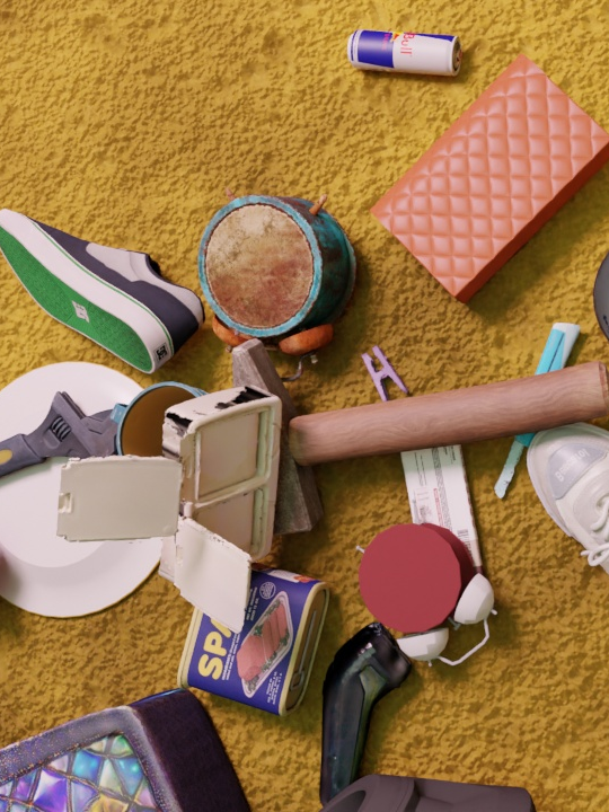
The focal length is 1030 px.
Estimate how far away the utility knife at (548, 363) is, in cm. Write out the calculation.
Edges: (568, 323), (496, 495)
Physical size across the view ≈ 15.0 cm
Size in pixels = √((568 - 496)² + (495 - 323)²) = 186 px
Depth = focal length · physical size / size in pixels = 1030 · 15.0 / 186 = 83.1 cm
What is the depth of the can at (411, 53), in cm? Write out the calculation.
Edges: (347, 48), (461, 56)
Physical size across the view ≈ 9.8 cm
Size in pixels = √((461 - 347)² + (56 - 48)²) = 114 px
Depth = focal length · physical size / size in pixels = 1030 · 9.8 / 114 = 88.5 cm
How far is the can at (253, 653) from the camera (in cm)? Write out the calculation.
Edges: (275, 569), (237, 702)
Physical size across the view ≈ 11.3 cm
Size in pixels = √((275 - 237)² + (702 - 569)²) = 138 px
Depth = focal length · physical size / size in pixels = 1030 · 11.3 / 138 = 84.3 cm
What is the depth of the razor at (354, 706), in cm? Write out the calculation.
Edges: (397, 643), (320, 798)
Physical size across the view ≈ 13.8 cm
Size in pixels = √((397 - 320)² + (798 - 643)²) = 173 px
Depth = focal length · physical size / size in pixels = 1030 · 13.8 / 173 = 82.2 cm
